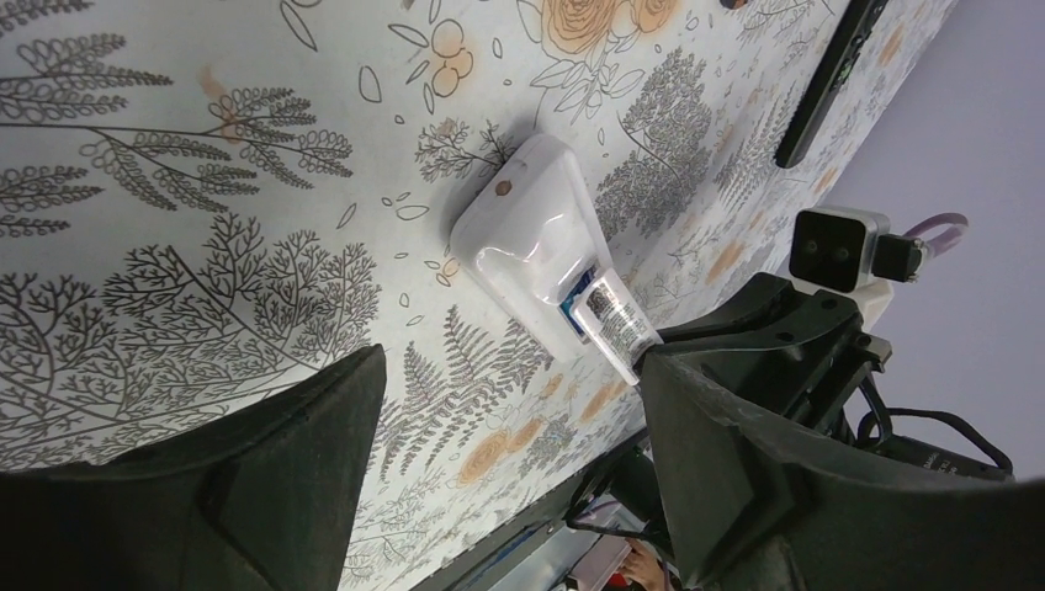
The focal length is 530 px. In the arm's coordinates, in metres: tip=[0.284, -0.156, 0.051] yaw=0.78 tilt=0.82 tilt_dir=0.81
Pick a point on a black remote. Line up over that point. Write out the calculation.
Black remote: pixel (832, 76)
Going straight down, the gripper lands at: (420, 290)
Error right in the picture ~ 0.337 m
Error up in the picture ~ -0.042 m (as if seen from straight overhead; perspective puts the point's pixel above the landing spot)
Picture right, in the arm's axes = (cos(yaw), sin(yaw)) = (cos(0.78), sin(0.78)) = (0.711, 0.703)
Picture up, in the arm's axes = (-sin(yaw), cos(yaw)) = (-0.703, 0.711)
Move = error right * picture right + error up * picture up = 0.337 * (0.711, 0.703) + (-0.042) * (-0.703, 0.711) = (0.269, 0.207) m
Target = tip + move = (0.284, -0.156) + (0.269, 0.207) = (0.553, 0.051) m
Distance to move = sqrt(0.269**2 + 0.207**2) = 0.339 m
Lined up to begin with (within 0.02 m)? 0.339 >= 0.02, so no
